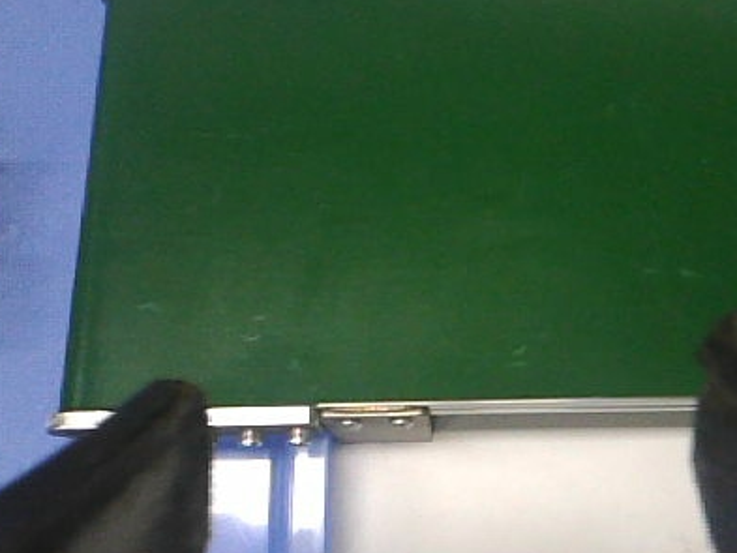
* **farther from viewpoint the spot at 415,180 vs the spot at 4,81:** The spot at 4,81.
* **viewer distance to the spot at 229,261:** 299 mm.
* **shallower of the spot at 533,492 and the spot at 706,285:** The spot at 706,285.
* **the spot at 4,81 distance from the spot at 706,285:** 291 mm.
* **distance from camera to the spot at 563,357:** 280 mm.
